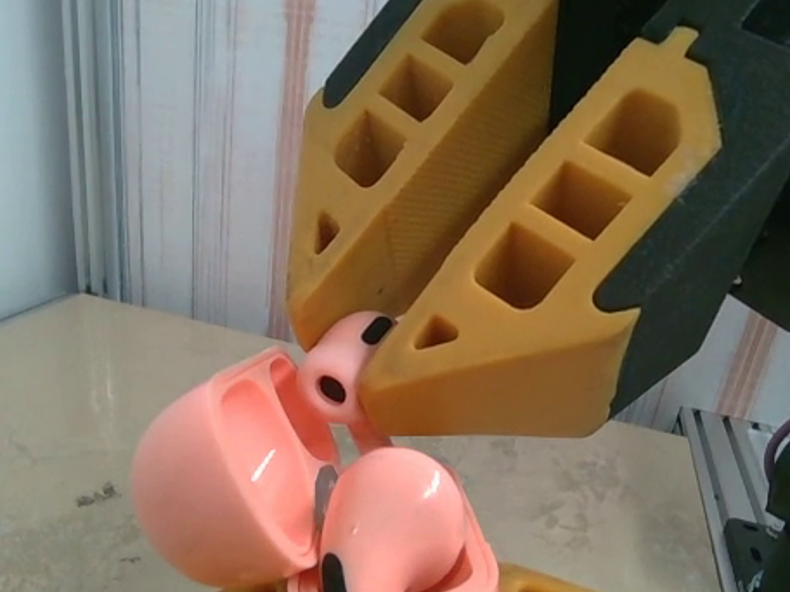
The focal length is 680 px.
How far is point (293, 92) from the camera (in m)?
0.733
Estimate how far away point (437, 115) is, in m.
0.103
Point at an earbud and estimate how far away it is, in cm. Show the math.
Location: (394, 525)
Edges: (323, 526), (465, 526)
Size in the image = 465 - 323 = 142 px
True size ~ 1.5 cm
Depth = focal length * true size / size in the image = 680 * 1.5 / 142 = 7.2 cm
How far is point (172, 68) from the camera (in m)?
0.760
